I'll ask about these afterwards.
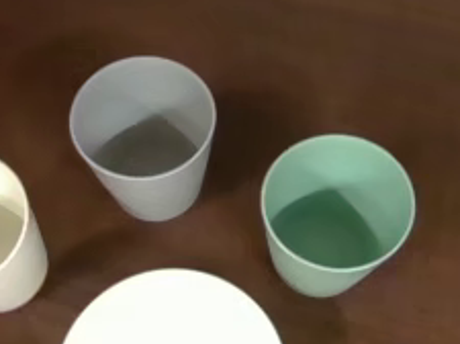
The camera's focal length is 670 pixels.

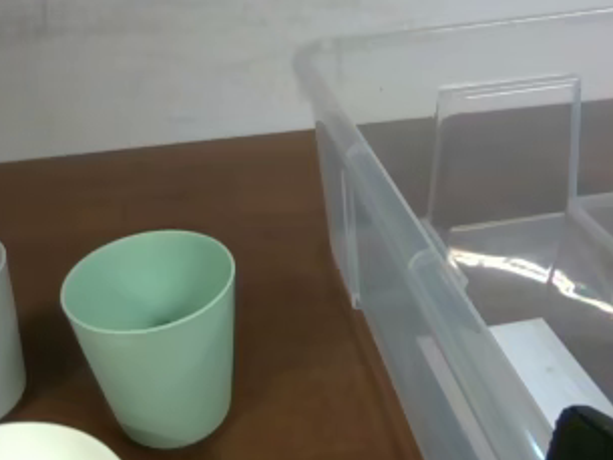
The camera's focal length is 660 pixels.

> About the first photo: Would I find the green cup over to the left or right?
right
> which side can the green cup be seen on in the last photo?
left
